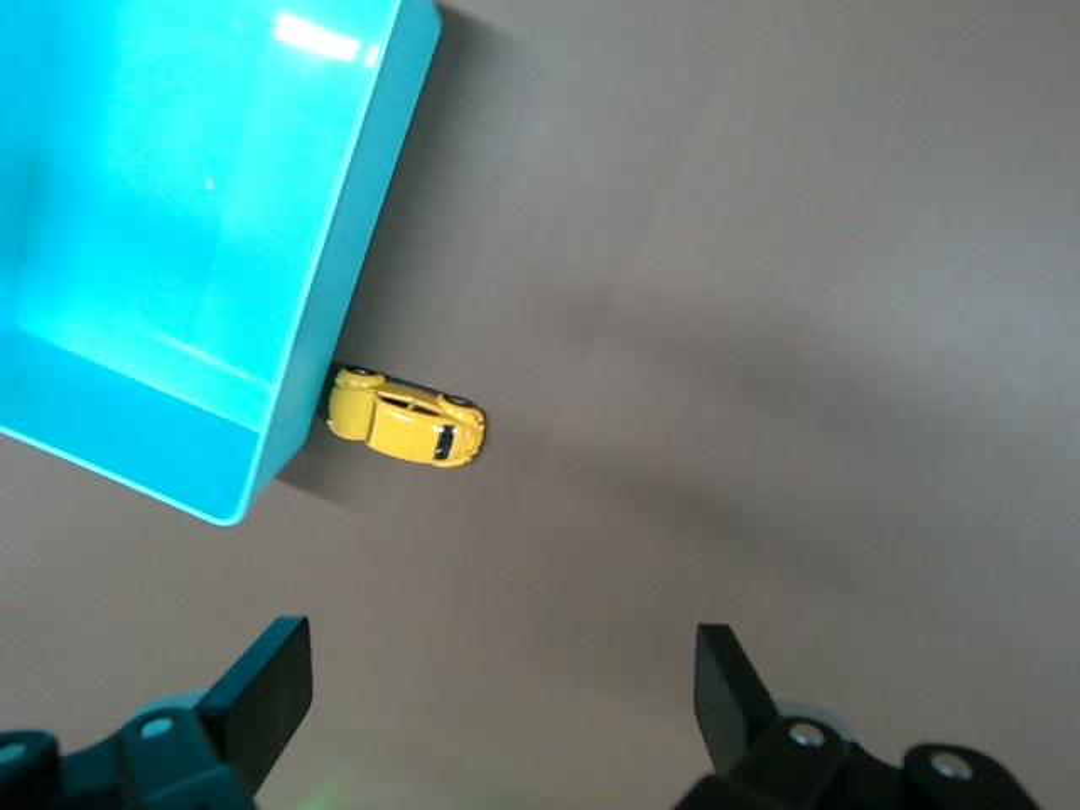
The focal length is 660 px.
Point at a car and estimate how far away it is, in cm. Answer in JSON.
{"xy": [407, 421], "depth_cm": 42.0}
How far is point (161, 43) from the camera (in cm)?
39.6
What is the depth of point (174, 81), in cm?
40.2
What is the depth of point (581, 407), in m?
0.44
